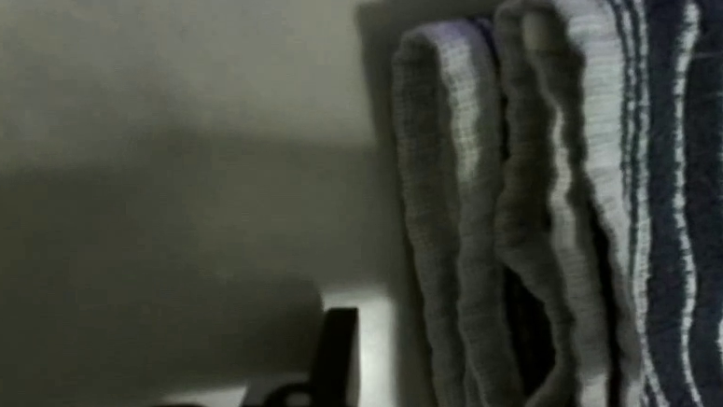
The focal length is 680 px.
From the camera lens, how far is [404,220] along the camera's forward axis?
0.170 meters

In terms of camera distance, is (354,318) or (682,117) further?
(682,117)

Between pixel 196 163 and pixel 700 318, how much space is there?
0.456 ft

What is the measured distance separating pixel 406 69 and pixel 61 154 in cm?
7.3

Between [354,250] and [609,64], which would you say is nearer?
[609,64]

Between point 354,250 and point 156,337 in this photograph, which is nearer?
point 156,337

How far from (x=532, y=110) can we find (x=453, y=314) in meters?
0.053

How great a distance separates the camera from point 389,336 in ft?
0.562

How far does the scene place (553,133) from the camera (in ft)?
0.462

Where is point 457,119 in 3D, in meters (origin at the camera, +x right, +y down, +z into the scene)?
(0.021, -0.018, 0.148)

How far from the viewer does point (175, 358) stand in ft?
0.480

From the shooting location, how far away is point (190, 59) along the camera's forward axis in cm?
14.5

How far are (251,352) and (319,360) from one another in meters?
0.029

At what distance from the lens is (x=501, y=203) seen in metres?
0.154

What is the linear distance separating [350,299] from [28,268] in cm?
6.8

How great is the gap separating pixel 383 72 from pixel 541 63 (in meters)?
0.039

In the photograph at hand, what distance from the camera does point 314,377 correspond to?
0.124 m

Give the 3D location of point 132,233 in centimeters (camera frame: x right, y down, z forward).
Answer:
(-4.5, 0.6, 14.1)

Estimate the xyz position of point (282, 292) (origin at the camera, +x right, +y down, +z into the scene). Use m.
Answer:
(-0.018, 0.020, 0.157)

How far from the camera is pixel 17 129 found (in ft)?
0.431

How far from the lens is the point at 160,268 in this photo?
0.144m
